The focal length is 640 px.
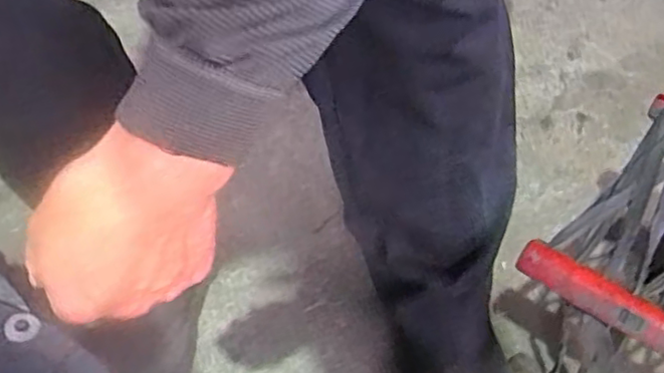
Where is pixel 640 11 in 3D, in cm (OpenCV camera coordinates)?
(59.0, -34.0, 116.5)

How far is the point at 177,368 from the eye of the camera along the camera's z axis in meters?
0.758

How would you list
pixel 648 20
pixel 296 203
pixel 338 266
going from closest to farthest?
pixel 338 266
pixel 296 203
pixel 648 20

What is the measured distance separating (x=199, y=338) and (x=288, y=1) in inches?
23.51

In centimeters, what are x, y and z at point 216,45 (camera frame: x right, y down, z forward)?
(-4.9, -6.2, 30.3)

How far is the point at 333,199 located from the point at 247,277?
16.8 centimetres

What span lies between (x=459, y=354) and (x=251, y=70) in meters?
0.412

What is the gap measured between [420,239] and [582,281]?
0.567 feet

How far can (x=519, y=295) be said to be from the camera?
76.9 centimetres

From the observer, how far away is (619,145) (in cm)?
92.1

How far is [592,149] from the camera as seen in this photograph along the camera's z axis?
3.008 ft

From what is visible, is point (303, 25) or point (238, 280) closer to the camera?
point (303, 25)

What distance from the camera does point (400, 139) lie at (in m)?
0.514

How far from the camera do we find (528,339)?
0.709 m

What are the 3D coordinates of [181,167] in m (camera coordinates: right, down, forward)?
(-0.071, -0.008, 0.333)

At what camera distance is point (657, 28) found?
1.126m

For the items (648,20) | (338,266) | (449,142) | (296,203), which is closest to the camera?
(449,142)

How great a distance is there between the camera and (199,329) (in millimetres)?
825

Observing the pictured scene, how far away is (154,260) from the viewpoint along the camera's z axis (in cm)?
36.7

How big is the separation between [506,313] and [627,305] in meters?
0.316

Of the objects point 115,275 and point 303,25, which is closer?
point 303,25

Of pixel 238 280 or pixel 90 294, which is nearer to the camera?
pixel 90 294

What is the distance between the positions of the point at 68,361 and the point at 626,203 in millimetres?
529
